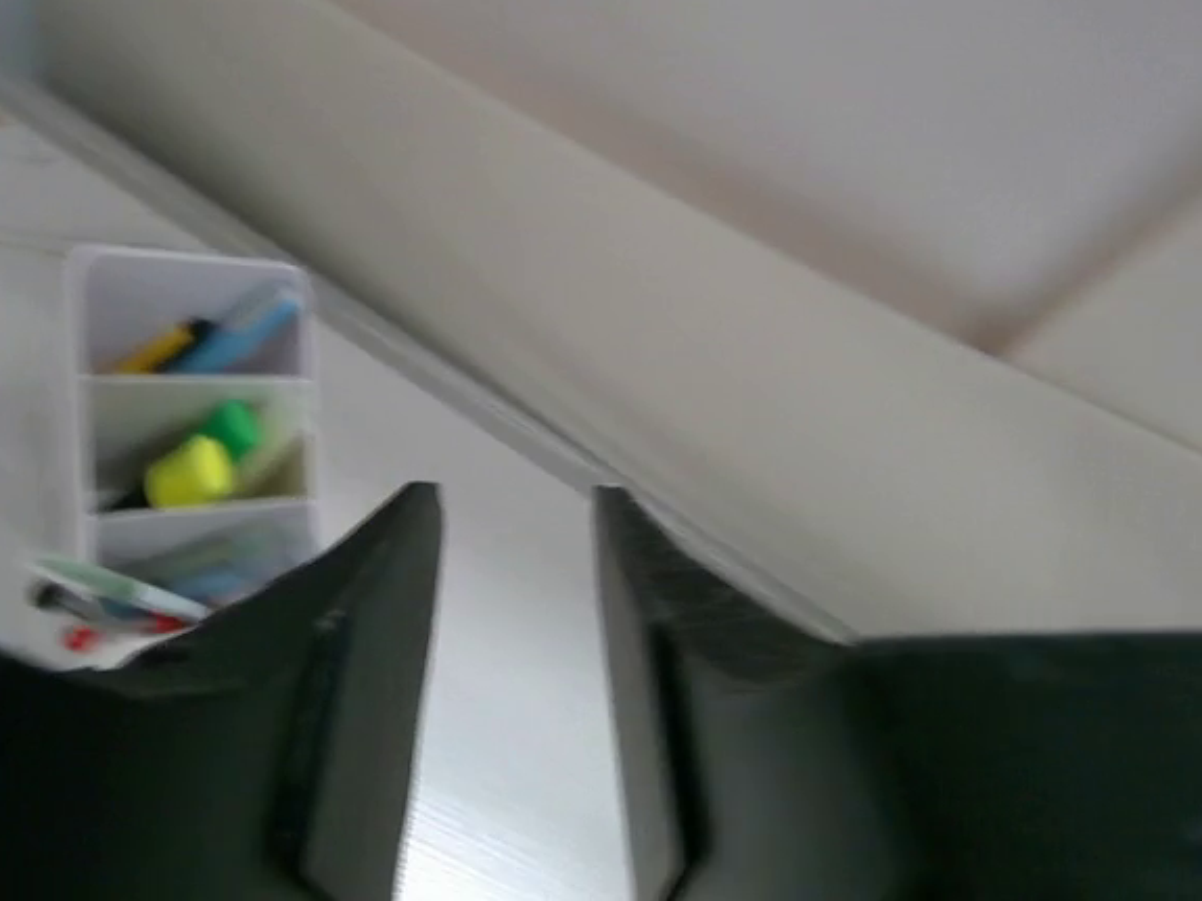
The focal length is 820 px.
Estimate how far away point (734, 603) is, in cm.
9.0
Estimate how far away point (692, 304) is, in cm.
50.1
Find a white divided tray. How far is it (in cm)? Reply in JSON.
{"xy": [126, 293], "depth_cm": 35.2}
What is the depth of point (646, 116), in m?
0.437
